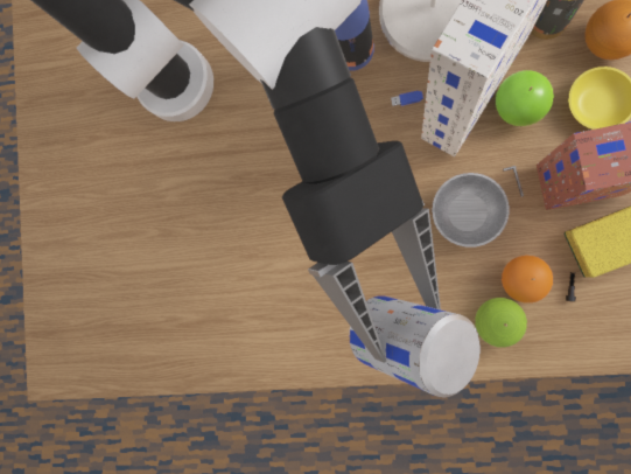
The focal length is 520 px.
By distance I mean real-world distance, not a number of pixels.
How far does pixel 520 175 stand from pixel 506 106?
0.327 feet

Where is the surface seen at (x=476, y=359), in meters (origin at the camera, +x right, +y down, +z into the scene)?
(0.146, 0.110, 0.469)

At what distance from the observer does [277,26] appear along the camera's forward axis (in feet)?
1.201

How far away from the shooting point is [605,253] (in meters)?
0.663

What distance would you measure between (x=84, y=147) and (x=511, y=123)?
0.643m

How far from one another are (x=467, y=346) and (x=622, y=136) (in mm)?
290

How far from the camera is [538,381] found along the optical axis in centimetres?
153.1

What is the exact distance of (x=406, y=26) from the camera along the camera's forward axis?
2.433 feet

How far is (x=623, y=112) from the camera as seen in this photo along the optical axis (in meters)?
0.690

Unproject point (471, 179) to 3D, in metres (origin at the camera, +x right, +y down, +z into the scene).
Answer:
(0.213, -0.078, 0.707)

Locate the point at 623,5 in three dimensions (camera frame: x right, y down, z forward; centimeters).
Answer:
(38.3, -28.8, 64.9)

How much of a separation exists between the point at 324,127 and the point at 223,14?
105 millimetres

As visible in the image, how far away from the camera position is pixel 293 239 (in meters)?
0.766

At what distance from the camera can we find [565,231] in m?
0.701

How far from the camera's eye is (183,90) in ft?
2.531

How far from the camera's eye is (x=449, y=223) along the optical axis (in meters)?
0.724
